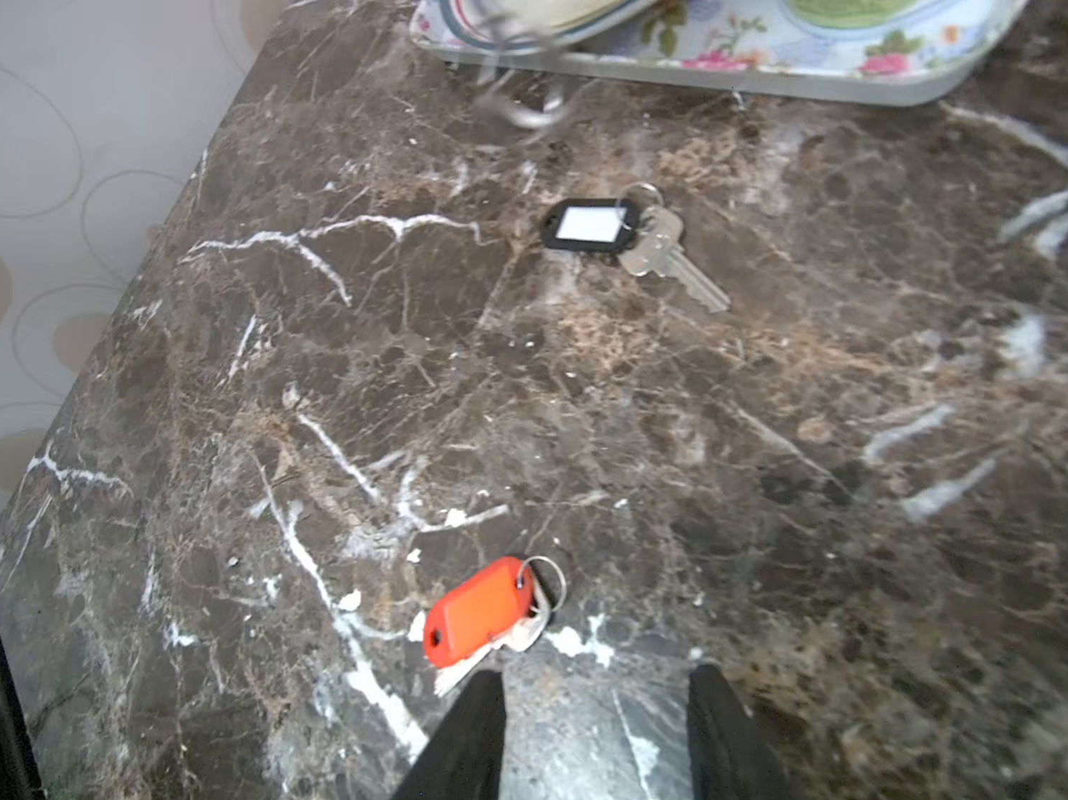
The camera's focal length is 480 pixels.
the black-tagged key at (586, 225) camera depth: 195mm
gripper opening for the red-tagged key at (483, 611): 26mm
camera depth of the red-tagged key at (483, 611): 159mm
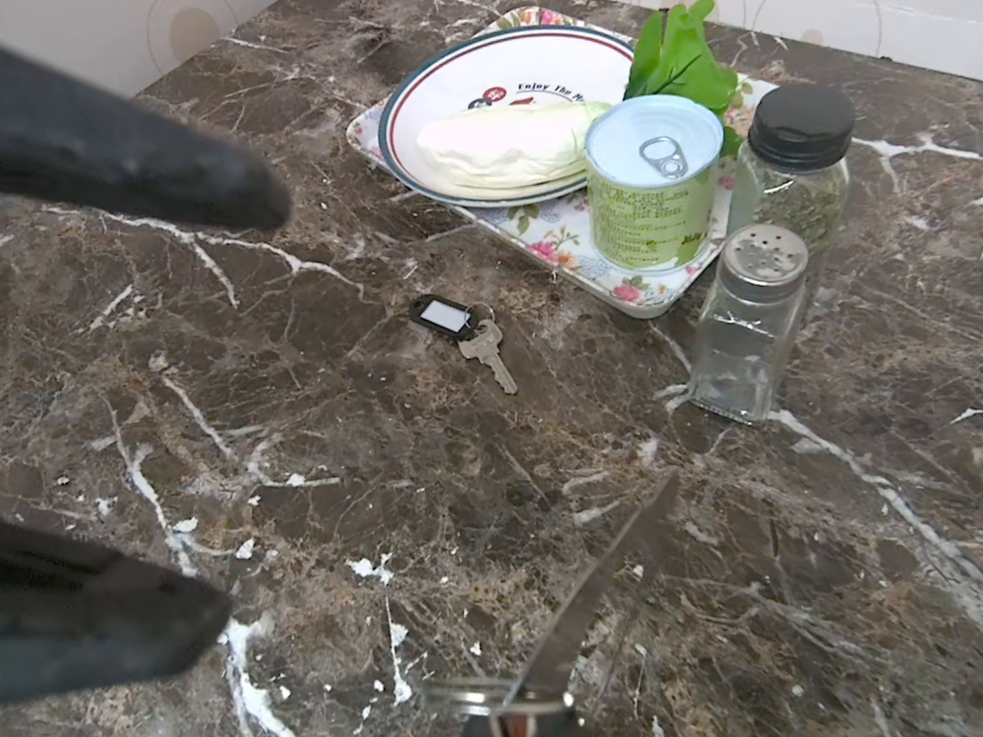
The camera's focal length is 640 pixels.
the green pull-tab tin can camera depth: 341mm
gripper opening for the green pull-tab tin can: 69mm
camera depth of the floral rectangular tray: 370mm
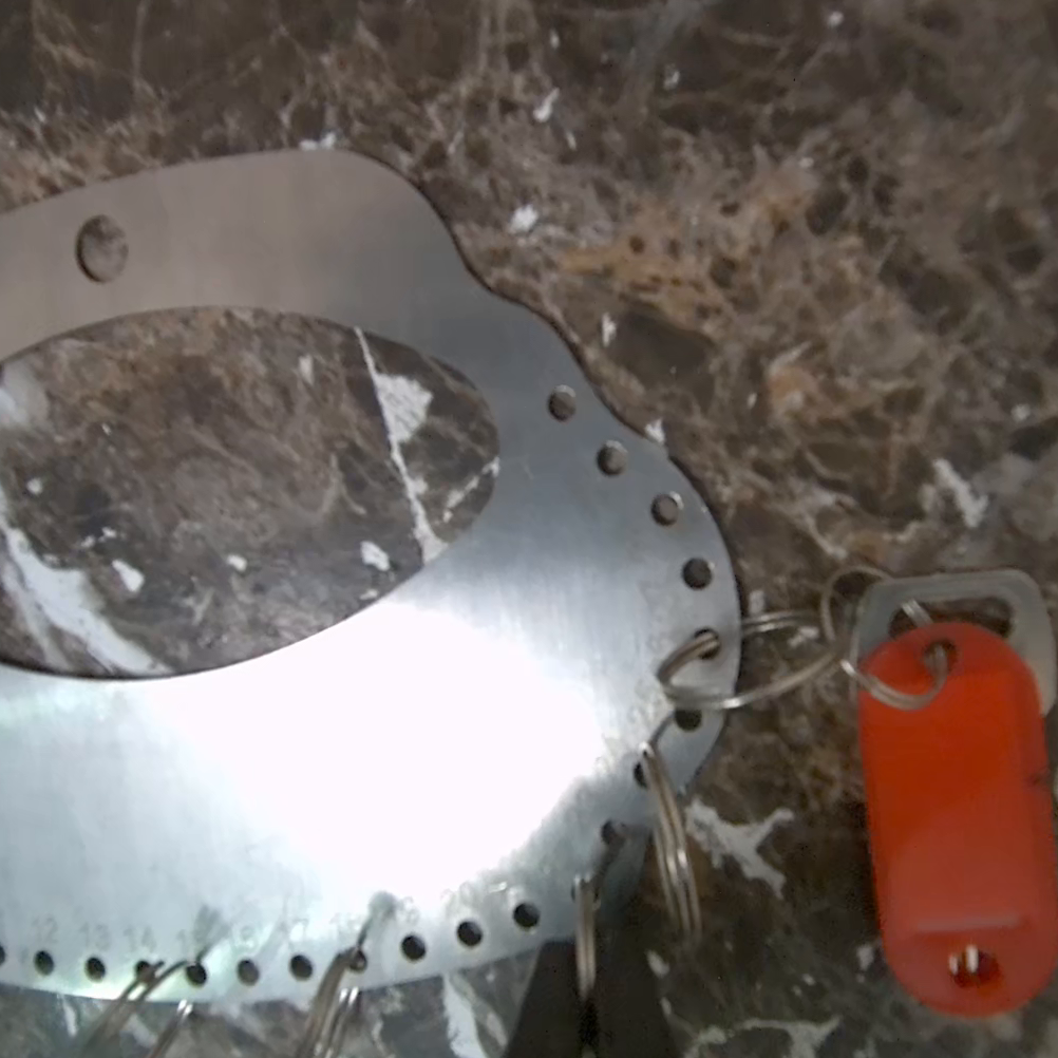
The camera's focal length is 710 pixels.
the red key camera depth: 87mm
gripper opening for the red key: 22mm
